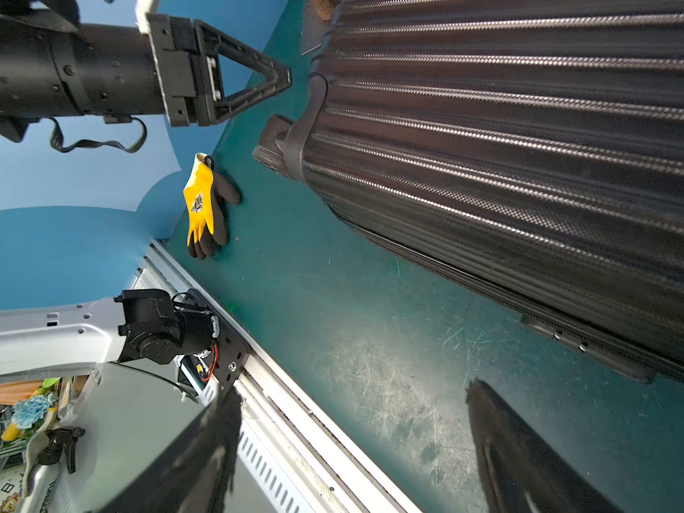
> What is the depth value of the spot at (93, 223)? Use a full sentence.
In camera coordinates, the spot at (93, 223) has a depth of 607 mm.
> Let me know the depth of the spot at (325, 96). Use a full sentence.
The spot at (325, 96) appears at a camera distance of 210 mm.
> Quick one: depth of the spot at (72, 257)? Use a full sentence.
The spot at (72, 257) has a depth from the camera of 611 mm.
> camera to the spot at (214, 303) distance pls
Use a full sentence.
By my estimate, the spot at (214, 303) is 533 mm from the camera.
